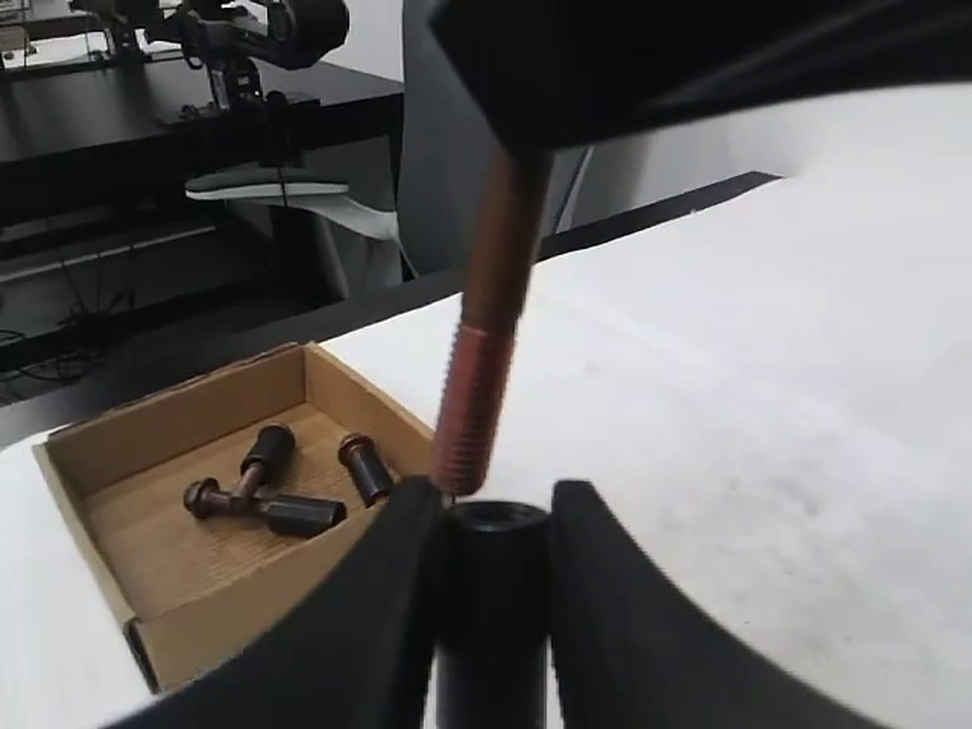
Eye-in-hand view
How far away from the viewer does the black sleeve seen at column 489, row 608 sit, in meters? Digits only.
0.110
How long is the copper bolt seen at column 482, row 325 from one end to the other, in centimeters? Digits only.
4.9
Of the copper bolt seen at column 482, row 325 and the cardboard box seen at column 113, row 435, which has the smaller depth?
copper bolt
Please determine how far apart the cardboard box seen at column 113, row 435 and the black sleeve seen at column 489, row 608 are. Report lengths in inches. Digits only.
14.2
